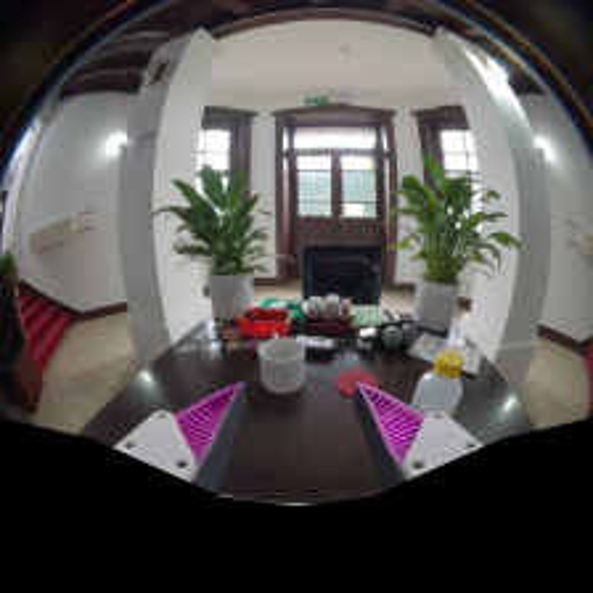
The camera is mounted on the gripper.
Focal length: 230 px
The camera's distance to the point at (x=313, y=128) comes out to 292.8 cm.
From where the picture was taken, the point at (x=144, y=170) is about 94.2 cm away.
Measured point to point, the point at (x=371, y=324) and the point at (x=131, y=287) are 139.3 cm apart.
The depth at the point at (x=144, y=239) is 107.7 cm.
Looking through the camera, the point at (x=133, y=260) is about 113.4 cm away.
The photo places the point at (x=131, y=287) at a depth of 119.6 cm.
From the viewpoint of this photo, the point at (x=371, y=324) is 64.6 cm away.
From the viewpoint of this photo, the point at (x=271, y=123) is 272.0 cm away.
